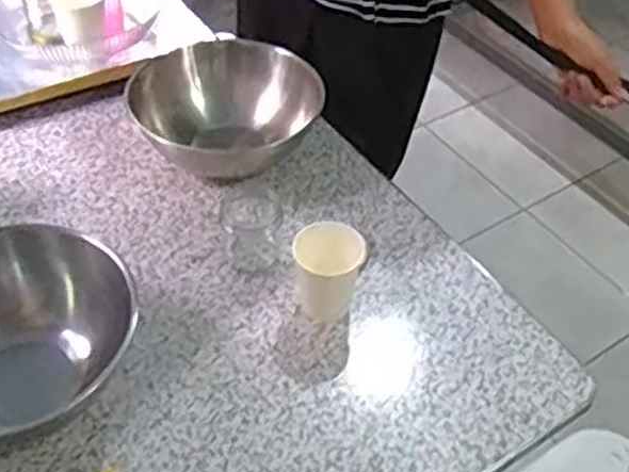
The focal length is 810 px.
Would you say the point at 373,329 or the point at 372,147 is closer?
the point at 373,329

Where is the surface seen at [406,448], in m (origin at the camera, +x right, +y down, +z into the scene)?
(0.086, 0.195, 0.770)

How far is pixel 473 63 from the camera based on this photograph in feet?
7.638

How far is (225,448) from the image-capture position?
76.4cm

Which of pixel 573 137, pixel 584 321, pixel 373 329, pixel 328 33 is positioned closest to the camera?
pixel 373 329

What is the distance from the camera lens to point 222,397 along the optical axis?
0.799 metres

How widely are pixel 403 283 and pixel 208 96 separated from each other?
0.369m

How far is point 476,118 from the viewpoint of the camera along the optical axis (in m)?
2.105

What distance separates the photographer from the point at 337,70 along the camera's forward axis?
110.6cm

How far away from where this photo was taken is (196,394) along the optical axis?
0.801 meters

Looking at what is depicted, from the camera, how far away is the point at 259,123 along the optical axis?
1052 millimetres

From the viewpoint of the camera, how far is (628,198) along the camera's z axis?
6.221 ft

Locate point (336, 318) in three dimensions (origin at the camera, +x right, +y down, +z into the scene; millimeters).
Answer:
(24, 86, 866)

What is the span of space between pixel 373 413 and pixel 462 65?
1695 millimetres

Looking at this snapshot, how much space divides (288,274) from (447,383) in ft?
0.686

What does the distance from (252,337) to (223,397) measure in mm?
74

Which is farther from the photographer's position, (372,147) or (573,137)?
(573,137)

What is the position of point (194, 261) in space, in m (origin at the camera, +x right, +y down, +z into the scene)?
(-0.133, 0.027, 0.911)

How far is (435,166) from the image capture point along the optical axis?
1924 millimetres

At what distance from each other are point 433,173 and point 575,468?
1275 millimetres

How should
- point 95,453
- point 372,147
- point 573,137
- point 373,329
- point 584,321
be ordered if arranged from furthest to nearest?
point 573,137 → point 584,321 → point 372,147 → point 373,329 → point 95,453

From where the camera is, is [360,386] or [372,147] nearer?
[360,386]

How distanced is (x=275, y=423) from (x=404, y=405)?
0.125 m
